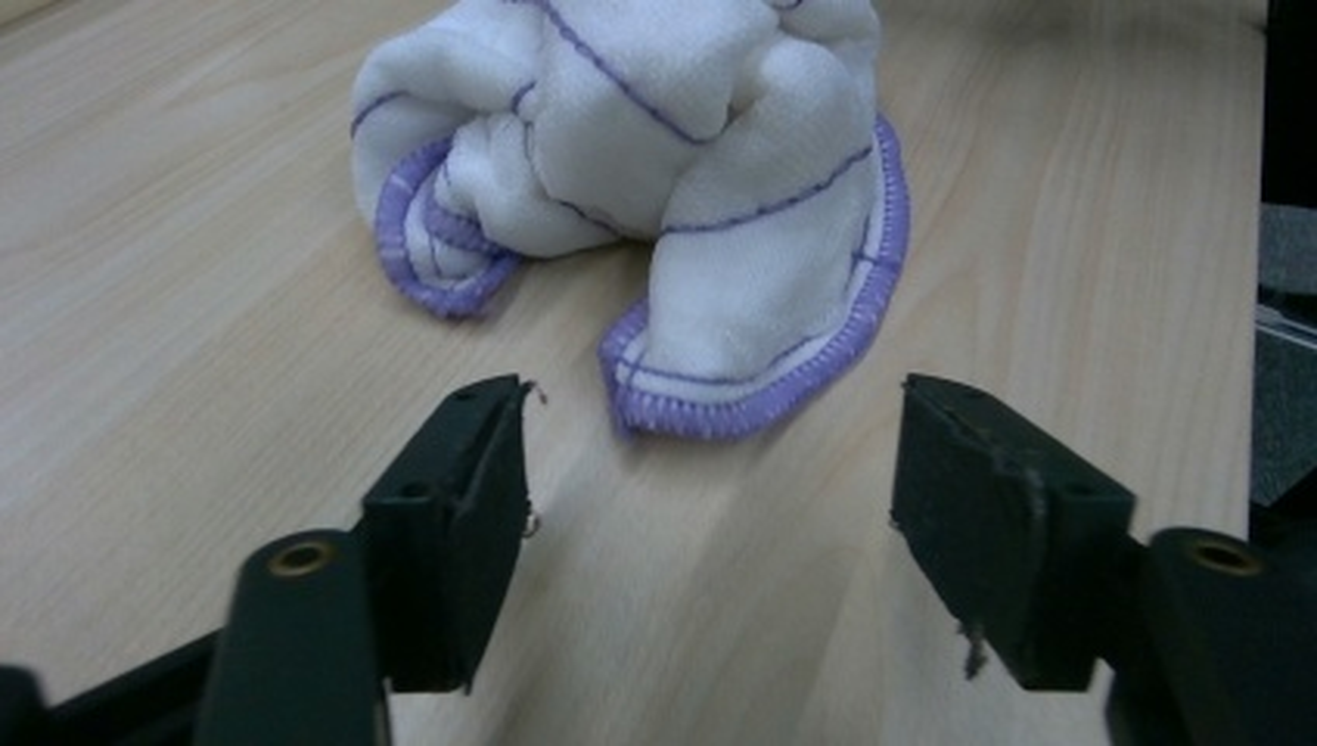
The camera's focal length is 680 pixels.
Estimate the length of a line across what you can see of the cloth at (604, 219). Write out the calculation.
True span ~ 12.0 cm
Edge pixels: (368, 219), (905, 219)
Span in pixels = 905 - 368 = 537 px
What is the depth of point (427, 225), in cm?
13.9
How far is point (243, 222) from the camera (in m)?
0.15
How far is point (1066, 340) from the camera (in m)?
0.14
